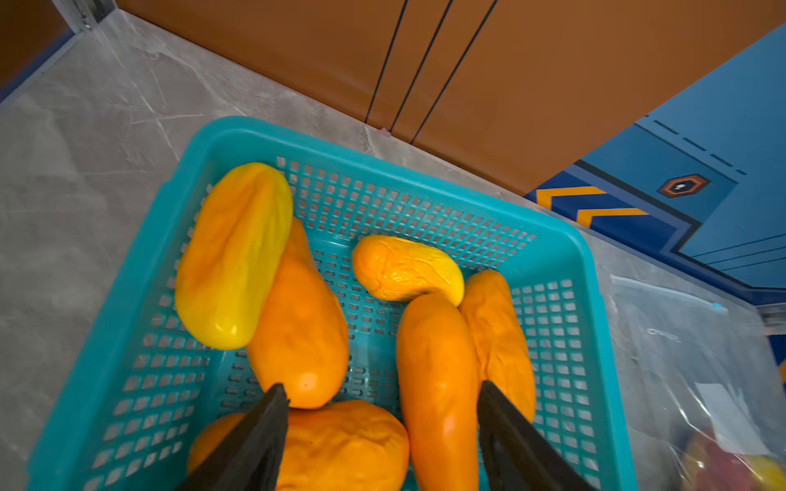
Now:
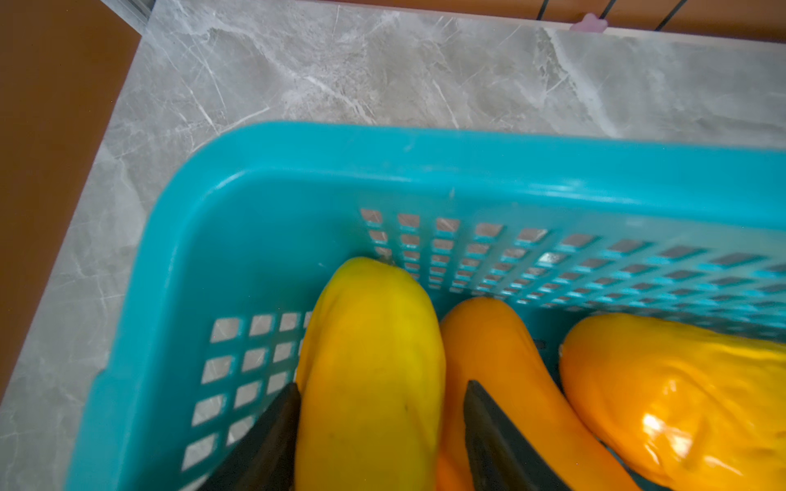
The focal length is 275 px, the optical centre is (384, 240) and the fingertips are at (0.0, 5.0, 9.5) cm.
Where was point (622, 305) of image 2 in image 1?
[374, 230]
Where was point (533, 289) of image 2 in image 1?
[342, 219]
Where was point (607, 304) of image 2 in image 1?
[370, 228]
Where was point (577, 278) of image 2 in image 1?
[353, 207]
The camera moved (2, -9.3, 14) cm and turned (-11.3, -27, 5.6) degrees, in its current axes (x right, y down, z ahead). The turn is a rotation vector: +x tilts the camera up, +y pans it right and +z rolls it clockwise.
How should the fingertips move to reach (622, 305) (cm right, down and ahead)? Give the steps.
Same point in image 1: (374, 230)
Lens distortion: small
Without the rotation = (374, 230) rotated by (11.3, 27, -5.6) degrees = (510, 164)
Parallax in y = 164 - 305 = -141 px
Pixels from centre = 164 - 240 = -76 px
Depth = (focal length * move down - pixels from centre * move ahead) / parallax = (275 * (-9.3) - (-76) * 14) / (-141) = (-2557.5 - (-1064)) / (-141) = -1493.5 / (-141) = 10.6 cm
Right of the camera ~ 9.2 cm
Down from the camera ~ 2.3 cm
Offset = (right, down, depth) - fingertips = (9.2, 2.3, 10.6) - (0.0, 5.0, 9.5) = (9.2, -2.7, 1.1) cm
Would the fingertips close on that exact spot? no
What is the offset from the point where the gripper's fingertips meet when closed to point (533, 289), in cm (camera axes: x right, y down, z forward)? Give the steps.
Same point in image 1: (342, 219)
Lens distortion: small
Without the rotation = (342, 219) rotated by (11.3, 27, -5.6) degrees = (471, 158)
Parallax in y = 158 - 289 = -131 px
Pixels from centre = 158 - 240 = -82 px
Depth = (focal length * move down - pixels from centre * move ahead) / parallax = (275 * (-9.3) - (-82) * 14) / (-131) = (-2557.5 - (-1148)) / (-131) = -1409.5 / (-131) = 10.8 cm
Right of the camera = (x - centre x) * depth / focal length = (533 - 384) * 10.8 / 275 = 5.9 cm
Down from the camera = (y - centre y) * depth / focal length = (289 - 240) * 10.8 / 275 = 1.9 cm
Offset = (right, down, depth) - fingertips = (5.9, 1.9, 10.8) - (0.0, 5.0, 9.5) = (5.9, -3.1, 1.3) cm
Would the fingertips close on that exact spot? no
